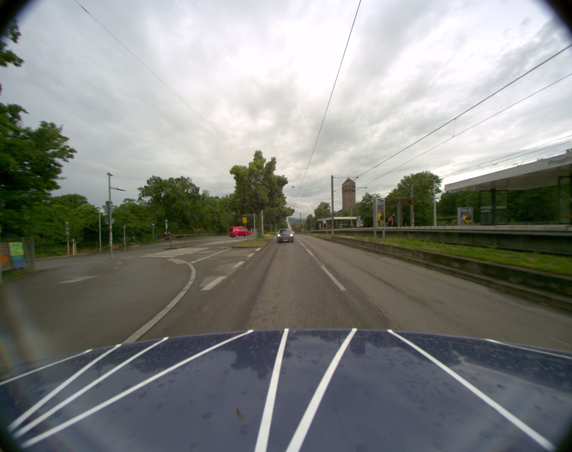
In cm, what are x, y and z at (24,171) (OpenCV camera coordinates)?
(-1114, -239, 853)

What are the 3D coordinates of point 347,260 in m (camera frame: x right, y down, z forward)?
(2.78, 1.51, 9.29)

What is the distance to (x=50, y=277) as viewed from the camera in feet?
26.6

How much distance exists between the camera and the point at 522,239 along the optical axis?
908cm

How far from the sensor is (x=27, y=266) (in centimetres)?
833

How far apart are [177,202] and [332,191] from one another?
97.9 ft

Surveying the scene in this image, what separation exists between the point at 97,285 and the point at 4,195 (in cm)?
662

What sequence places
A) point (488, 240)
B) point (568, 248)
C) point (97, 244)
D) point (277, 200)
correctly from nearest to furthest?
1. point (568, 248)
2. point (488, 240)
3. point (277, 200)
4. point (97, 244)

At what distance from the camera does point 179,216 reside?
137ft

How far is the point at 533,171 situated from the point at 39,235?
73.3 ft

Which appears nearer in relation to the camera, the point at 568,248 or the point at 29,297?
the point at 29,297

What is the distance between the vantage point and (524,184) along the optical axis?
10.7 m

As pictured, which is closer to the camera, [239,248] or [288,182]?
[239,248]

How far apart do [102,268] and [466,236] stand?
19.9 m

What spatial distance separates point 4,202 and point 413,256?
16.3 m

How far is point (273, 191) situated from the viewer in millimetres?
25352

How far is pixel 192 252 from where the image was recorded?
16.9 meters

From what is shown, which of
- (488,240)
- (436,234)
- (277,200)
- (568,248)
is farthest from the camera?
(277,200)

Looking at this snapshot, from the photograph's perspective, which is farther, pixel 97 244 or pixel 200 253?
pixel 97 244

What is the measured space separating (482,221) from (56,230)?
47.3 meters

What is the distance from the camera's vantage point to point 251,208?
85.2 feet

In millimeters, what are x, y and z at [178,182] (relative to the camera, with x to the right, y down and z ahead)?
(-24847, -10489, 45999)

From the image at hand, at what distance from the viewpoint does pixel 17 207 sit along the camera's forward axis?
805 centimetres
